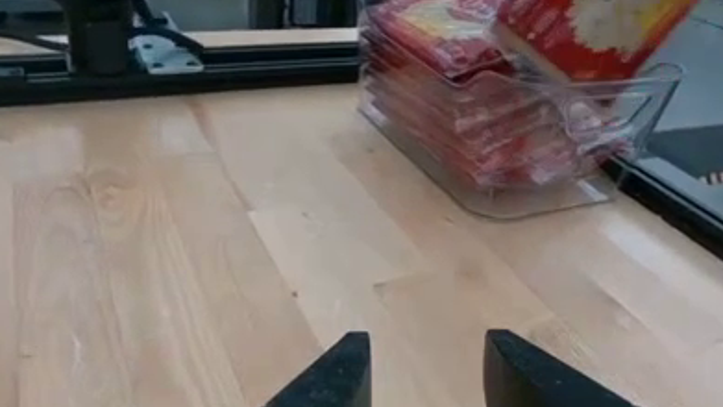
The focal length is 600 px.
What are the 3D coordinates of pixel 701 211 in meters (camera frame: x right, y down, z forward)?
(0.252, 0.006, 0.440)

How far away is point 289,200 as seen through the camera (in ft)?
1.387

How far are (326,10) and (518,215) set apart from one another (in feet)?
8.488

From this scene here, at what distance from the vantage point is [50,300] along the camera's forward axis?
315 mm

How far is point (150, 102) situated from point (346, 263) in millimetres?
276

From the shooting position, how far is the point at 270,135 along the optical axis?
0.509m

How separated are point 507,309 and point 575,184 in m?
0.179

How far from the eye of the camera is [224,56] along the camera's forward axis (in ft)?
1.972

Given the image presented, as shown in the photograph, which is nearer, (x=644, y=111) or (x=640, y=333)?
(x=640, y=333)

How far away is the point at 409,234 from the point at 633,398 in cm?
17.0

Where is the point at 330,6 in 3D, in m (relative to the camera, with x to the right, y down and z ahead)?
(-0.143, -0.902, 2.851)

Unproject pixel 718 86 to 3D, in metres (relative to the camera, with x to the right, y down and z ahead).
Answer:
(2.192, -0.717, 3.703)

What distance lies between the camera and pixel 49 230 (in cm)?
36.7

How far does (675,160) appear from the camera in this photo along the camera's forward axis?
2694 mm

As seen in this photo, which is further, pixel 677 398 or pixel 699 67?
pixel 699 67

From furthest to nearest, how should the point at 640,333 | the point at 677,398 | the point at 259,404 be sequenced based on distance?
the point at 640,333 → the point at 677,398 → the point at 259,404

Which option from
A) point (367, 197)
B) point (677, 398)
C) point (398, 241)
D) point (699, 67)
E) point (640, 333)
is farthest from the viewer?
point (699, 67)

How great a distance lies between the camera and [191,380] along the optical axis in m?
0.278

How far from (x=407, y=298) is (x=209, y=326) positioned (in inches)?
4.41

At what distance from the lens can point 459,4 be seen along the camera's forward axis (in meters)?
0.442

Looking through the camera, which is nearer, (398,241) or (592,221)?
(398,241)

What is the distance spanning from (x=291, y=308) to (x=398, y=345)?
0.063 metres

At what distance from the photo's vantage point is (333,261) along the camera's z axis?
36.9 cm
